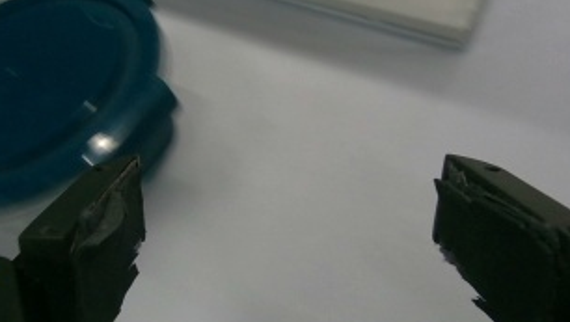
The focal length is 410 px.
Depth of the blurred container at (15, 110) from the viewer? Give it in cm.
I'd estimate 17.3 cm.
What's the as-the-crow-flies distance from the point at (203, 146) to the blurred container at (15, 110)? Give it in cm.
Just about 10.0 cm.
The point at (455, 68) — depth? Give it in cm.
25.4 cm, roughly.
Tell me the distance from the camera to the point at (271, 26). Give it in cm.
29.0 cm from the camera.
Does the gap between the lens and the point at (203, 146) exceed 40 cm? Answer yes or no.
No
